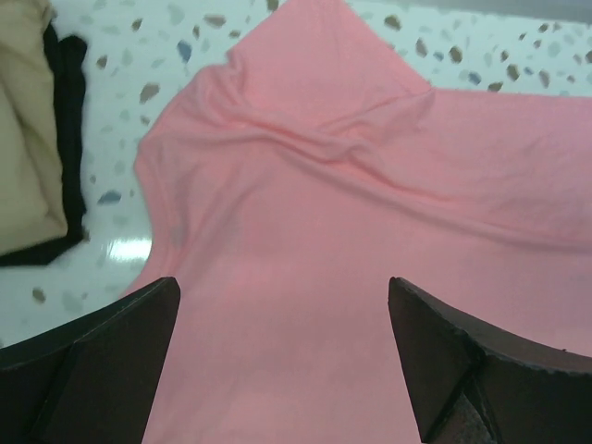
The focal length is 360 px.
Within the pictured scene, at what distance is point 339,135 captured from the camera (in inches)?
14.05

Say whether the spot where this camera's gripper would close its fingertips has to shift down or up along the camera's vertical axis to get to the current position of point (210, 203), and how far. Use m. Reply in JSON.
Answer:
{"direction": "up", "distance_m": 0.044}

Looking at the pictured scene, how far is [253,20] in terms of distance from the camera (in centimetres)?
35.4

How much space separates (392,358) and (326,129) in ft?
0.748

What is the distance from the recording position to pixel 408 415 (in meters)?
0.335

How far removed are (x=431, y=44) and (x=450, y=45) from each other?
0.022 meters

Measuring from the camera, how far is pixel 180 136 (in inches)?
12.96

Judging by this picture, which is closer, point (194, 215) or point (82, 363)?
point (82, 363)

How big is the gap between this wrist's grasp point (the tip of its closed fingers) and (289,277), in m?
0.184

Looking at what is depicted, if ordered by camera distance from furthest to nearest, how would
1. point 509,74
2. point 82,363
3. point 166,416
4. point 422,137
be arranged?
point 509,74, point 422,137, point 166,416, point 82,363

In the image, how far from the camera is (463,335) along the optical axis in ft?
0.282

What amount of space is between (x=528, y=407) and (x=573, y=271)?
0.414 meters

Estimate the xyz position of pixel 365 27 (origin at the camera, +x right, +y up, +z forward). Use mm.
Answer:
(67, 207, 375)

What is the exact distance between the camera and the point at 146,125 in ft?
1.066

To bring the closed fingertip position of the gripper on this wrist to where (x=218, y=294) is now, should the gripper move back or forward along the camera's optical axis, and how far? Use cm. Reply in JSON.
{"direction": "forward", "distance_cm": 17.1}

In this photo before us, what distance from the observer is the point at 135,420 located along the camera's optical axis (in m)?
0.108

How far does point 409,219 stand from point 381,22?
21.1 cm

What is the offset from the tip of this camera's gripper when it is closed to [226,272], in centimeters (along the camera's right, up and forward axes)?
(-5.9, -1.8, 17.4)

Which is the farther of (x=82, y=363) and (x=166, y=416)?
(x=166, y=416)

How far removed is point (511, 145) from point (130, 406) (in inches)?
16.58

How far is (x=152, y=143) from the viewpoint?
1.063 ft

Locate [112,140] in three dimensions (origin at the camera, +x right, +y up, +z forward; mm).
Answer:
(-169, 76, 318)

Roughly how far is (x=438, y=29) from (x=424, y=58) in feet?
0.137

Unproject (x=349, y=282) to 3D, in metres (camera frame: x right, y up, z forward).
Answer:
(0.044, -0.054, 0.340)

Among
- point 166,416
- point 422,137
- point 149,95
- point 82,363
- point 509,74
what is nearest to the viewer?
point 82,363

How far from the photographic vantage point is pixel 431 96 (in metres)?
0.378
